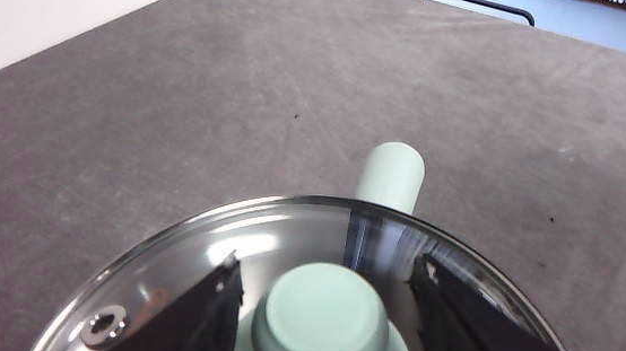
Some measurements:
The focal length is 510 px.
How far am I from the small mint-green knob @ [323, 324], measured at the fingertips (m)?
0.014 m
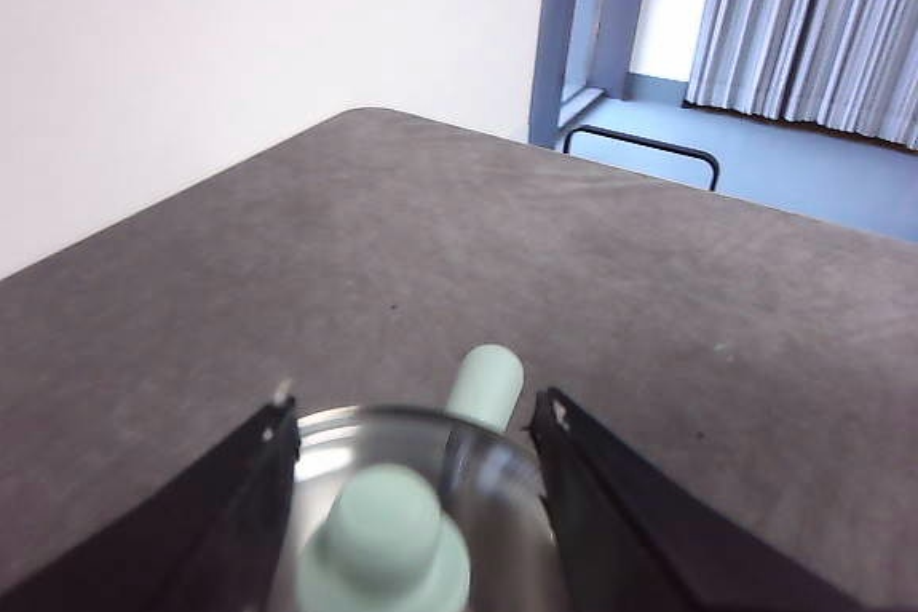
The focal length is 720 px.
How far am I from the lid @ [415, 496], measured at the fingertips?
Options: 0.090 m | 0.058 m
0.090 m
